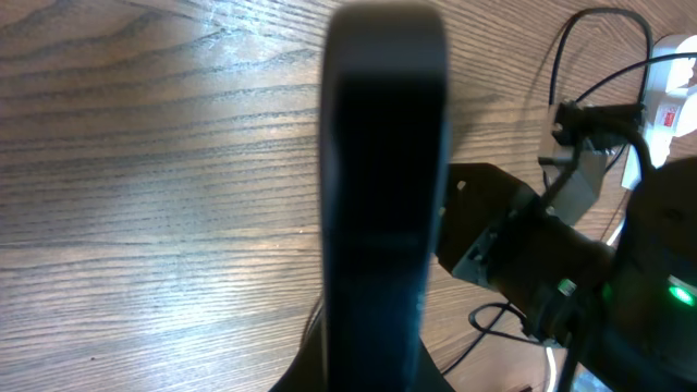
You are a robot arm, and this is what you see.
Of the spot at pixel (251, 262) and the spot at pixel (466, 113), which one is farther from the camera?
a) the spot at pixel (466, 113)
b) the spot at pixel (251, 262)
a) the spot at pixel (466, 113)
how much further is the spot at pixel (160, 308) than the spot at pixel (139, 135) from the cam
a) 4.3 centimeters
b) 9.1 centimeters
a) 4.3 centimeters
distance from camera to the spot at pixel (247, 74)?
a) 31.4 centimeters
b) 20.0 centimeters
b) 20.0 centimeters
how far is the spot at pixel (134, 105) from the spot at pixel (247, 74) in real life
a) 12.7 centimeters
b) 6.0 centimeters
c) 26.6 centimeters
d) 2.9 centimeters
b) 6.0 centimeters
